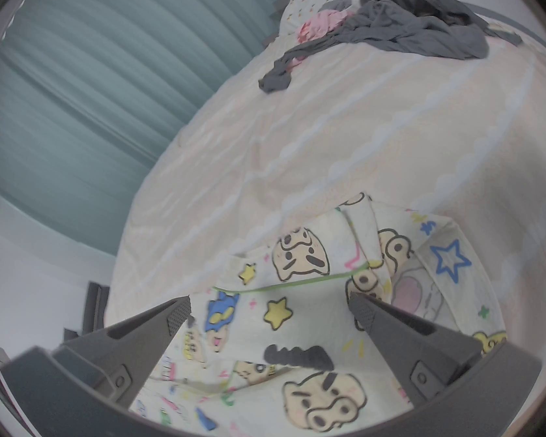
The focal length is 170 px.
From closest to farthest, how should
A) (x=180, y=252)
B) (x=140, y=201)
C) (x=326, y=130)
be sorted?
1. (x=326, y=130)
2. (x=180, y=252)
3. (x=140, y=201)

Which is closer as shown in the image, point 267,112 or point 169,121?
point 267,112

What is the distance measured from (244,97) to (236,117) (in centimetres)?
10.4

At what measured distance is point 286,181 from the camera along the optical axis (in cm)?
18.9

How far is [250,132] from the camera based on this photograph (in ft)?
0.96

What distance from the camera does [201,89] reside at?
103.5 cm

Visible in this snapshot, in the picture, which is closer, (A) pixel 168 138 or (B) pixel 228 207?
(B) pixel 228 207

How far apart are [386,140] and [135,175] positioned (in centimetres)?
183.6

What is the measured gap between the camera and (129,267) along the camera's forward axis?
48.6cm

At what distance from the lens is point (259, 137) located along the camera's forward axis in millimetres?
264

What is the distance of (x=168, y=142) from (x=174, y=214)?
1263 millimetres

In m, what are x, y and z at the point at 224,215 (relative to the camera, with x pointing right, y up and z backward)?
(-0.069, 0.005, -0.233)

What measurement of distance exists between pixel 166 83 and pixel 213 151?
3.933ft

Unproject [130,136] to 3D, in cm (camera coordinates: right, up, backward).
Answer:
(-118.4, 67.9, -103.4)

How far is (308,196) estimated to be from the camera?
0.540 feet

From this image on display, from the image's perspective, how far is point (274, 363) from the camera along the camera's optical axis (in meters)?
0.09

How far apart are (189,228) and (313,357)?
275 millimetres

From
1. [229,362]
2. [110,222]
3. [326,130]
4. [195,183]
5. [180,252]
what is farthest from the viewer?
[110,222]

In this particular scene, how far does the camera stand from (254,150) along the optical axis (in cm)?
25.3

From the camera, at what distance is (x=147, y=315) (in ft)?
0.18

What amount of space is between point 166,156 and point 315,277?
3.573 ft

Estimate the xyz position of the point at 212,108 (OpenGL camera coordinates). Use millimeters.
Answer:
(-272, 497, -648)

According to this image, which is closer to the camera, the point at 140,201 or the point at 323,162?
the point at 323,162
